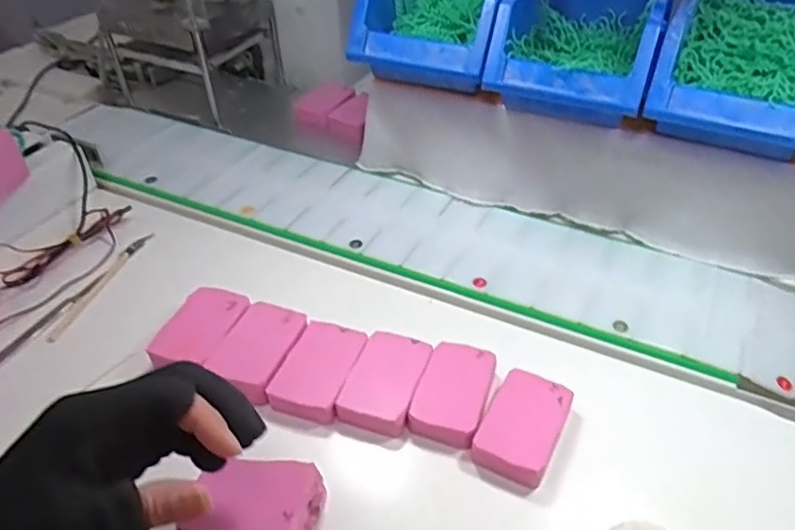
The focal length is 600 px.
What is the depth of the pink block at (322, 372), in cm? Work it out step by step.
Opposite edges: (333, 324), (294, 416)
Real size ~ 6.9 cm
Apparent size = sqrt((333 - 294)**2 + (416 - 324)**2) = 100 px
Distance from the camera = focal length * real size / apparent size = 600 * 6.9 / 100 = 41.4 cm
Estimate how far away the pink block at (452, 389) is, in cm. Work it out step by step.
Opposite edges: (470, 345), (436, 442)
Real size ~ 6.8 cm
Apparent size = sqrt((470 - 436)**2 + (442 - 345)**2) = 103 px
Distance from the camera = focal length * real size / apparent size = 600 * 6.8 / 103 = 39.6 cm
